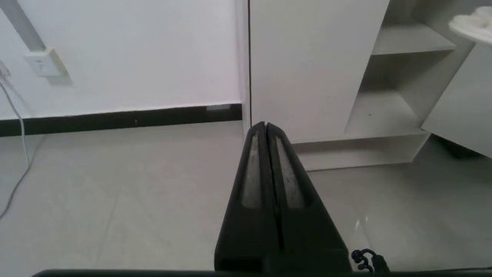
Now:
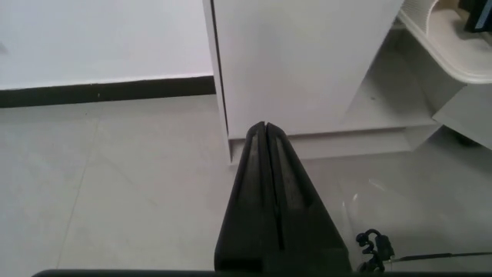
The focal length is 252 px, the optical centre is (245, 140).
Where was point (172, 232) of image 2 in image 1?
[202, 231]
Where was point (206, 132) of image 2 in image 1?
[228, 150]
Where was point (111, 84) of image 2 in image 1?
[149, 111]
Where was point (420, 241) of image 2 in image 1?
[428, 237]
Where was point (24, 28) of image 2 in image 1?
[90, 65]
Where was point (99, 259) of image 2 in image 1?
[136, 255]
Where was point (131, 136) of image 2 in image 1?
[164, 154]
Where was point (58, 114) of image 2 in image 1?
[101, 137]
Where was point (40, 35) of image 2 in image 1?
[100, 71]
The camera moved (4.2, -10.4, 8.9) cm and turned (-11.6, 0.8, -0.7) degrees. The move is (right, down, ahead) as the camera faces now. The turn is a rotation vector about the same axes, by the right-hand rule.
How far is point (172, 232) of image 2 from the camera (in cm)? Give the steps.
Same point in image 1: (202, 231)
Lens distortion: small
Without the rotation = (202, 231) rotated by (11.6, -0.8, 0.7) degrees = (200, 176)
Shift in y = 176 - 232 = -56 px
Pixels from centre = 176 - 140 = 36 px
Depth = (focal length * move down - pixels from centre * move ahead) / shift = (252 * (-10.4) - 36 * 8.9) / (-56) = (-2620.8 - 320.4) / (-56) = -2941.2 / (-56) = 52.5 cm
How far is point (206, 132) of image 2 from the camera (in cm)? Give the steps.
Same point in image 1: (228, 150)
Lens distortion: small
Without the rotation = (228, 150) rotated by (11.6, -0.8, 0.7) degrees = (224, 98)
Shift in y = 98 - 132 = -34 px
Pixels from centre = 98 - 140 = -42 px
Depth = (focal length * move down - pixels from centre * move ahead) / shift = (252 * (-10.4) - (-42) * 8.9) / (-34) = (-2620.8 - (-373.8)) / (-34) = -2247 / (-34) = 66.1 cm
